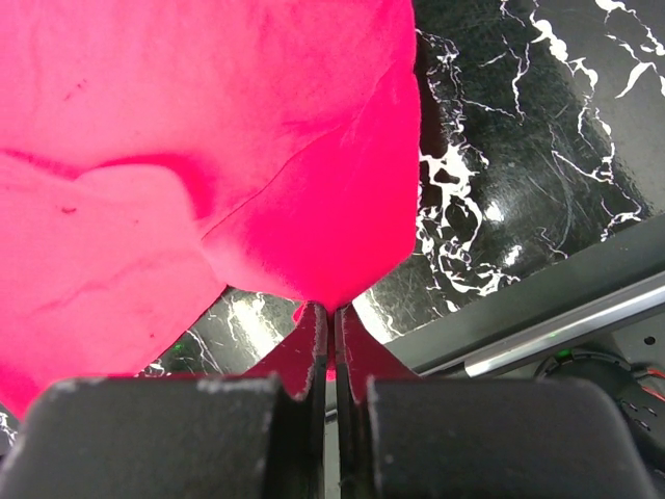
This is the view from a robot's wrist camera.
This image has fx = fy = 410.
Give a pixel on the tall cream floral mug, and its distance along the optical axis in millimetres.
I can't spot any tall cream floral mug.

